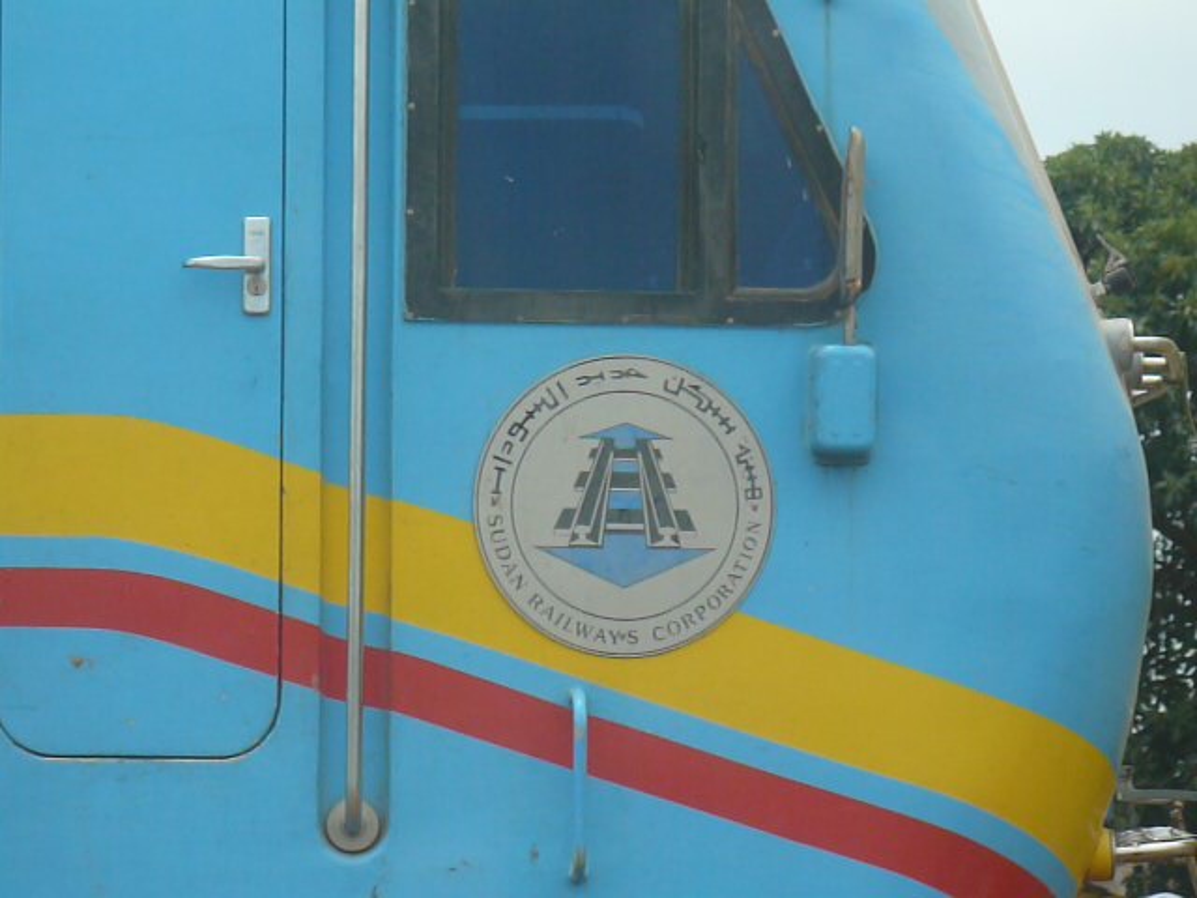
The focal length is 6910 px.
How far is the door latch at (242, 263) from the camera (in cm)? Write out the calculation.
Edges: (249, 216), (249, 315)
Physical size ≈ 19.0 cm
Size in the image = 315 - 216 = 99 px
Depth = focal length · physical size / size in the image = 6910 · 19.0 / 99 = 1326.2 cm
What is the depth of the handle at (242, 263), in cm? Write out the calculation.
Edges: (249, 216), (249, 315)
Physical size ≈ 19.0 cm
Size in the image = 315 - 216 = 99 px
Depth = focal length · physical size / size in the image = 6910 · 19.0 / 99 = 1326.2 cm
